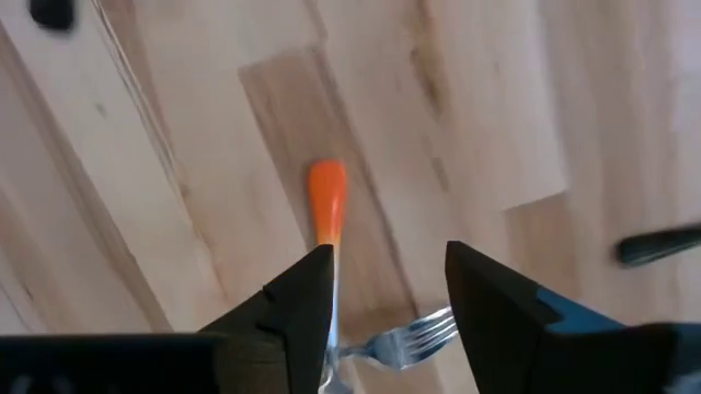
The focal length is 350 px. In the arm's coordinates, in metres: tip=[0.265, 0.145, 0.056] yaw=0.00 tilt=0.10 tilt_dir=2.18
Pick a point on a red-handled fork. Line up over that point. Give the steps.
Red-handled fork: pixel (326, 203)
Where the gripper would land: (386, 202)
Gap right in the picture ≈ -0.028 m
Gap up in the picture ≈ -0.001 m
Picture right, in the arm's axes = (cos(yaw), sin(yaw)) = (cos(0.00), sin(0.00)) = (1.000, 0.000)
Picture up, in the arm's axes = (-sin(yaw), cos(yaw)) = (0.000, 1.000)
Move = gap right * picture right + gap up * picture up = -0.028 * (1.000, 0.000) + (-0.001) * (0.000, 1.000) = (-0.028, -0.001) m
Goal = tip + move = (0.265, 0.145) + (-0.028, -0.001) = (0.237, 0.144) m
Distance to move = sqrt((-0.028)^2 + (-0.001)^2) = 0.028 m
Lined up to begin with (within 0.02 m)? 0.028 >= 0.02, so no
